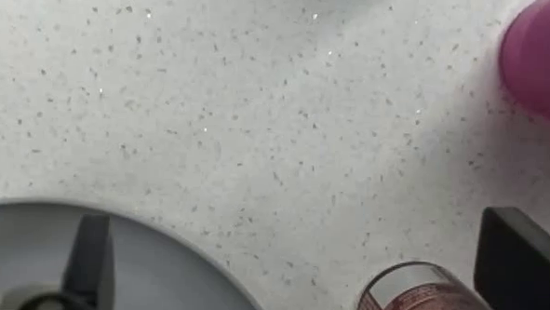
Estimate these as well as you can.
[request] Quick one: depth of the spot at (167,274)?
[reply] 332 millimetres
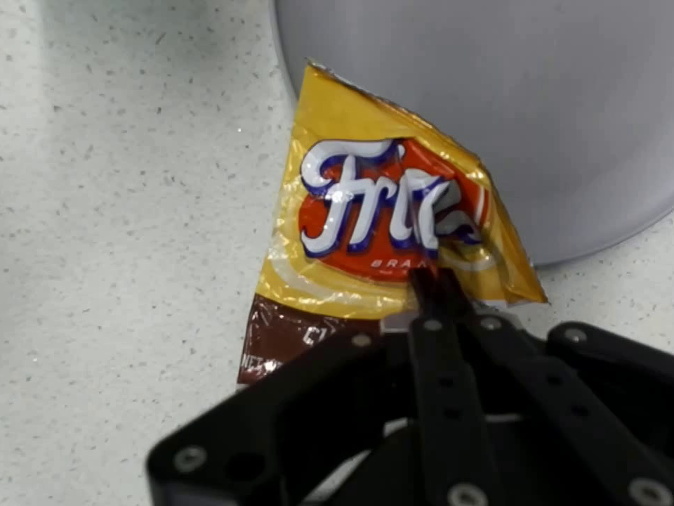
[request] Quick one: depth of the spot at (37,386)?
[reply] 264 millimetres
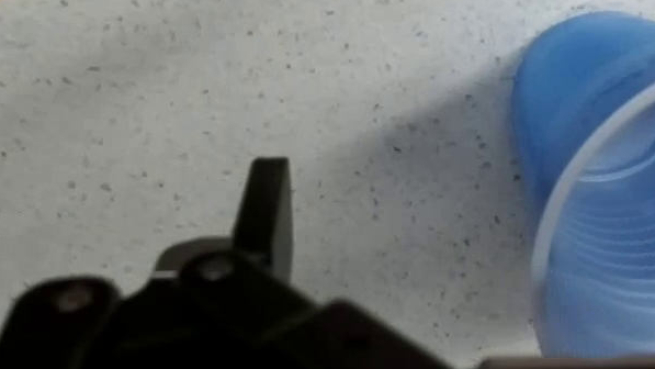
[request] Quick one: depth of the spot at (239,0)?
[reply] 259 millimetres
